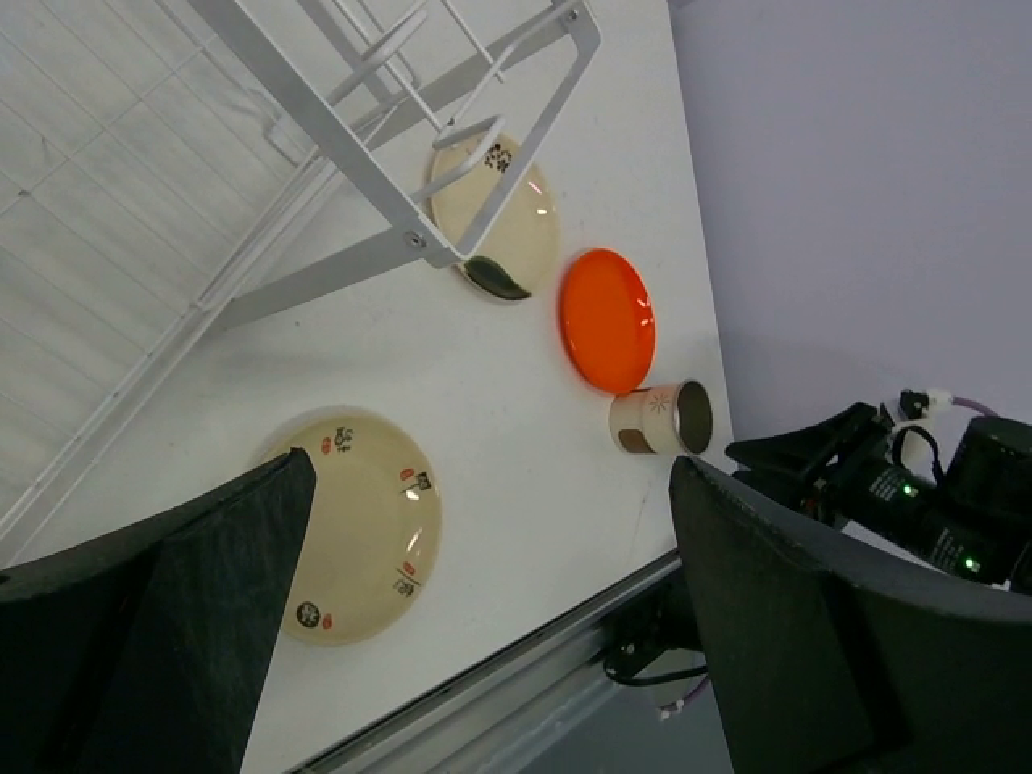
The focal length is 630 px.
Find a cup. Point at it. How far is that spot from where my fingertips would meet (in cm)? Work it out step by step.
Where the fingertips would meet: at (488, 466), depth ~ 14.9 cm
Cup: at (653, 420), depth ~ 61.8 cm
Ahead = object depth - fingertip depth = 61.8 - 14.9 = 46.9 cm
Right of the fingertips ~ 14.3 cm
Down from the fingertips ~ 1.1 cm
Distance = sqrt(ahead**2 + right**2 + down**2) = sqrt(46.9**2 + 14.3**2 + 1.1**2) = 49.0 cm
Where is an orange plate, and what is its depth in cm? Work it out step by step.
Position in the image: (607, 318)
Edges: (593, 249), (622, 393)
Apparent size = sqrt((622 - 593)**2 + (393 - 249)**2) = 147 px
Physical size ~ 15.3 cm
Distance = focal length * physical size / apparent size = 630 * 15.3 / 147 = 65.6 cm
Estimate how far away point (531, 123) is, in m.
0.619
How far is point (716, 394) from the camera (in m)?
0.837
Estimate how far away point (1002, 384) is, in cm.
68.7
